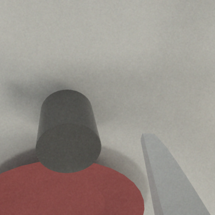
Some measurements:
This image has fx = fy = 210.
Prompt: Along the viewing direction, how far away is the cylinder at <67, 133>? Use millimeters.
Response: 135 mm

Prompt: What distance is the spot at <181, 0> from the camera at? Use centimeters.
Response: 15 cm

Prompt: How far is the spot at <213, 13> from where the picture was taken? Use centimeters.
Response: 16 cm

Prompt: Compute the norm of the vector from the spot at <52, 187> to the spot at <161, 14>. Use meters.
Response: 0.19 m

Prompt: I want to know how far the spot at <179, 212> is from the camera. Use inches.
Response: 4 in

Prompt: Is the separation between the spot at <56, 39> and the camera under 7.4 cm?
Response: no

